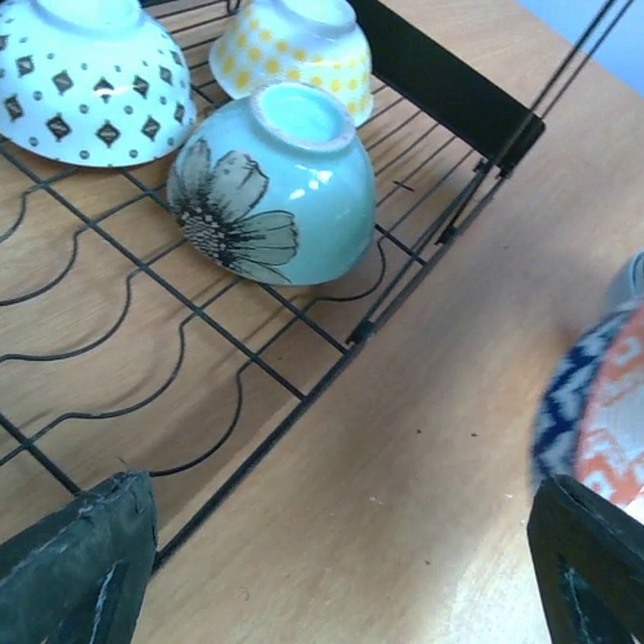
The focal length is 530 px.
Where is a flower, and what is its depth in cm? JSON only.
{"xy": [212, 200], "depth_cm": 25.4}
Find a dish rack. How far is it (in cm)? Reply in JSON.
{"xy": [83, 349], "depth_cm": 24.2}
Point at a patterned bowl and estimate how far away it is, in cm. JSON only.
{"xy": [83, 79], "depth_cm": 25.2}
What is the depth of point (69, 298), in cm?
25.8
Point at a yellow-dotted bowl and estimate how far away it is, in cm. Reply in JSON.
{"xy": [307, 40], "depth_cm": 32.7}
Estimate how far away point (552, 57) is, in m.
0.638
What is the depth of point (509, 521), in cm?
27.2
